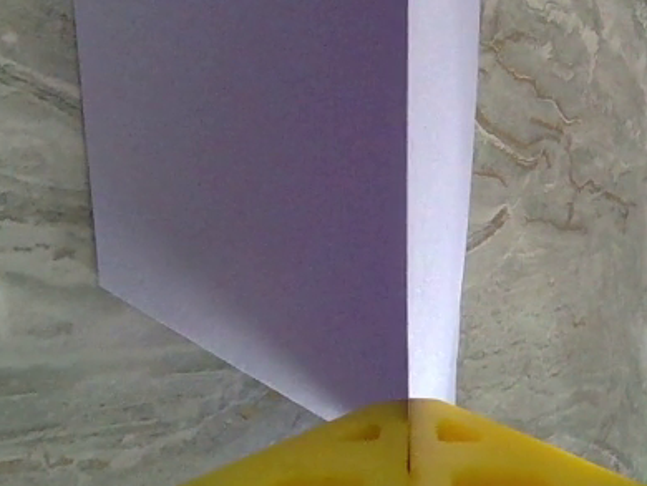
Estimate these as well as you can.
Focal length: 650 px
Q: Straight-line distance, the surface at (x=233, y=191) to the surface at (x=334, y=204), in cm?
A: 1.6 centimetres
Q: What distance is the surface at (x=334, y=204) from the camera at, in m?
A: 0.078 metres
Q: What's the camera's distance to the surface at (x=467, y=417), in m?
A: 0.084 metres
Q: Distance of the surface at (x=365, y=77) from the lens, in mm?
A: 70 millimetres
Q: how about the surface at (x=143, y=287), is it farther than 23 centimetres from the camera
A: Nope
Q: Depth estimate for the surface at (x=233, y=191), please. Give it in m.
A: 0.088 metres
